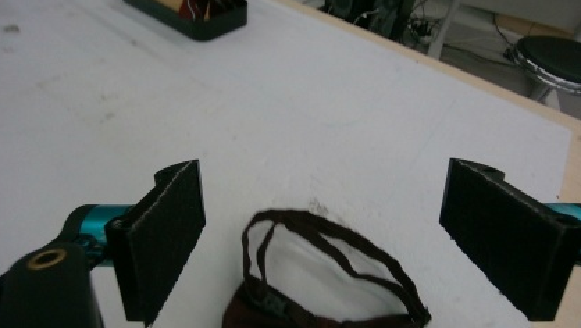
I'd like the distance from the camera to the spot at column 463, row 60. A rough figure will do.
~1.79 meters.
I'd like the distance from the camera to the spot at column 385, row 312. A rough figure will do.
~0.20 meters.
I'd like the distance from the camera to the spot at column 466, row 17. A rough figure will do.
~2.23 meters.
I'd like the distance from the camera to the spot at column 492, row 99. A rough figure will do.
~0.38 meters.
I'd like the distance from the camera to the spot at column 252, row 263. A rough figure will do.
~0.22 meters.
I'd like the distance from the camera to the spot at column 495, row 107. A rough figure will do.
~0.37 meters.
